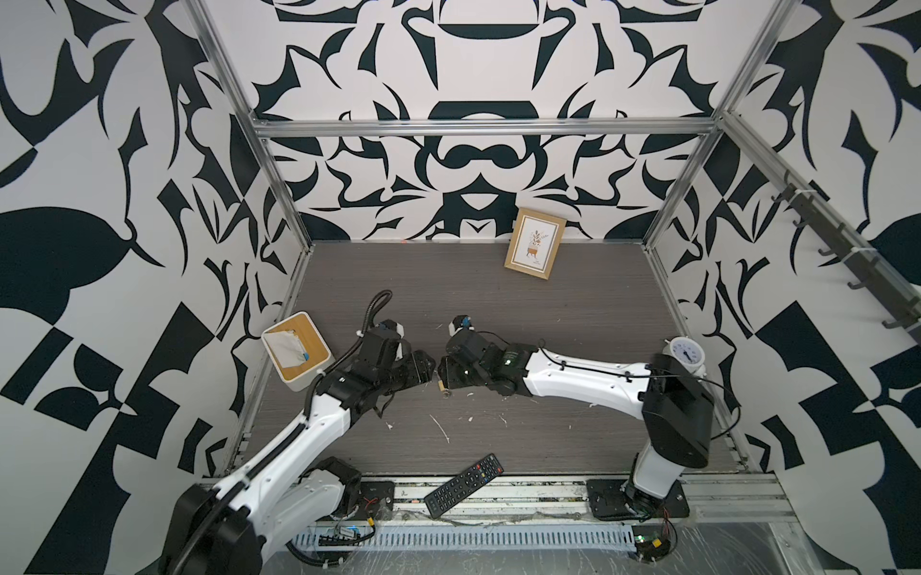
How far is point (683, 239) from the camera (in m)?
1.129
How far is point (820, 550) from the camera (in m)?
0.696
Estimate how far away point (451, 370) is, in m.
0.736
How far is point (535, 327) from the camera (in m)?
1.039
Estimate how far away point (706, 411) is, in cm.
48.8
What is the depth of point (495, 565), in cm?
68.8
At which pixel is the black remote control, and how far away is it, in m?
(444, 499), 0.740 m
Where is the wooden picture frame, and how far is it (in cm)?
(533, 238), 111.8 cm
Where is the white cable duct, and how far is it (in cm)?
(373, 537), 71.4 cm
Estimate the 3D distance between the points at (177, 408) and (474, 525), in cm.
63.1
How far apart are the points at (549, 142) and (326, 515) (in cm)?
99.4
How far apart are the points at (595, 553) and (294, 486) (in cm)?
57.3
